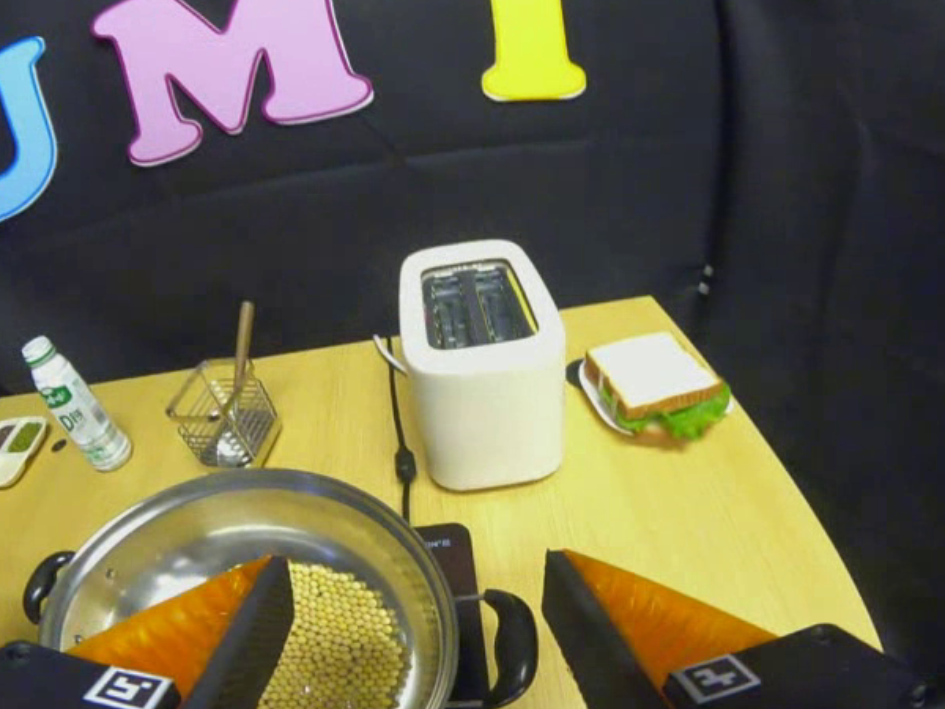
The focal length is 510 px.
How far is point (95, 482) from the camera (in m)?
0.54
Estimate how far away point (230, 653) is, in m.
0.09
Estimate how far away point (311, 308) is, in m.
0.83
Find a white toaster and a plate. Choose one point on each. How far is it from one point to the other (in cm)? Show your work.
White toaster: at (484, 364), depth ≈ 36.3 cm
Plate: at (600, 410), depth ≈ 48.9 cm
Difference across the image ≈ 15.3 cm
Depth difference = 48.9 - 36.3 = 12.6 cm
Straight-line distance = sqrt(difference across the image^2 + depth difference^2) = sqrt(15.3^2 + 12.6^2) = 19.8 cm
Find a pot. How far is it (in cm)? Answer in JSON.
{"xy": [219, 522], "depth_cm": 32.5}
